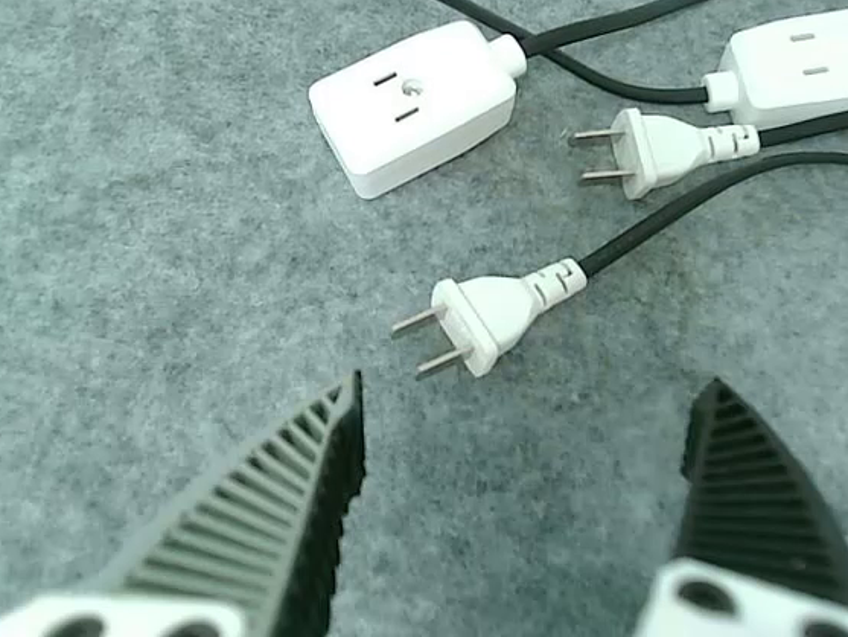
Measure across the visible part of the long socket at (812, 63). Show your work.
True size ~ 2.5 cm
Endpoints: (803, 16), (823, 115)
Apparent size = sqrt((823 - 803)**2 + (115 - 16)**2) = 101 px
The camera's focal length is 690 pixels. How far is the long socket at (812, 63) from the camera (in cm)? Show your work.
Distance = focal length * true size / apparent size = 690 * 2.5 / 101 = 17.1 cm
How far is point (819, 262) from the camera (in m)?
0.172
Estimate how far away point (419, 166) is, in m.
0.163
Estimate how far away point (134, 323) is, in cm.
15.2
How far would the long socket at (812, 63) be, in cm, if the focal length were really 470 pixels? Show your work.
Distance = focal length * true size / apparent size = 470 * 2.5 / 101 = 11.6 cm
